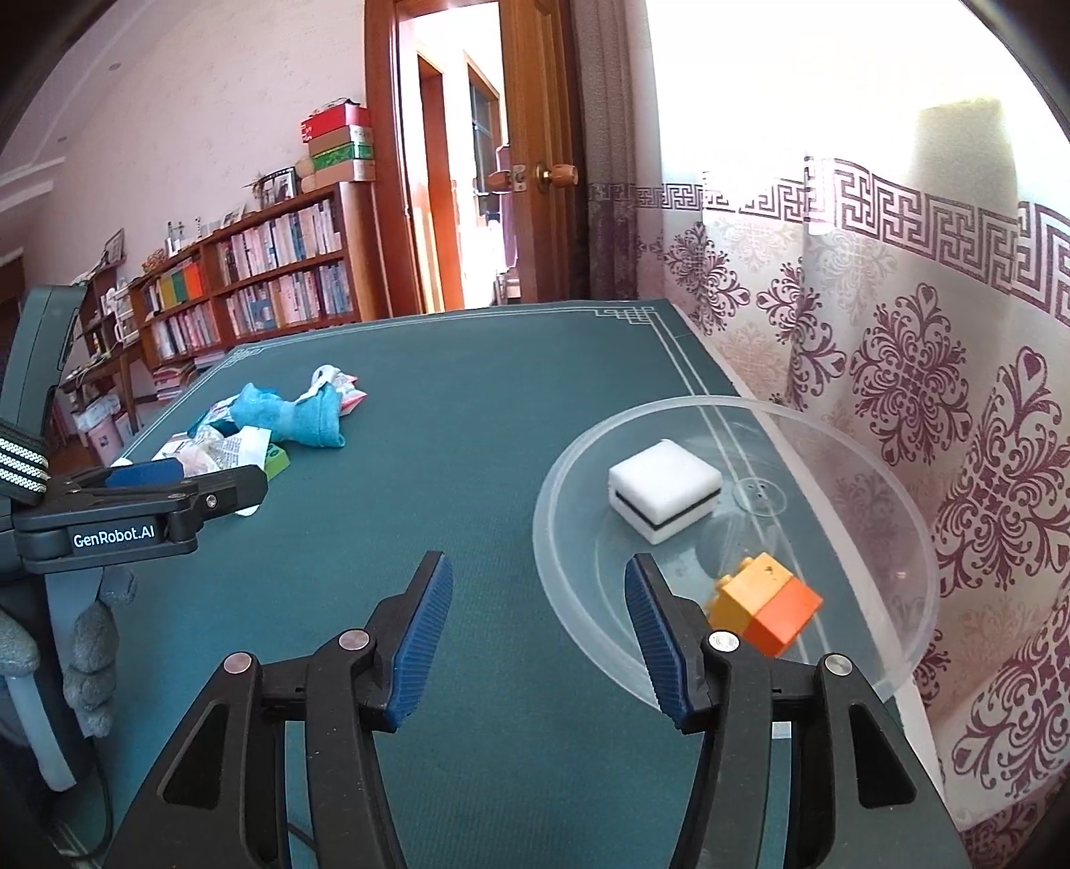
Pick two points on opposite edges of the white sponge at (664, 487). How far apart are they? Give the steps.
Actual span ≈ 5.0 cm
Edges: (642, 451), (687, 526)
Apparent span = √((687 - 642)² + (526 - 451)²) = 87 px
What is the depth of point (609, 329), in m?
0.48
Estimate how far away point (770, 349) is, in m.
0.41
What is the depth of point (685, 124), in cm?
49.7
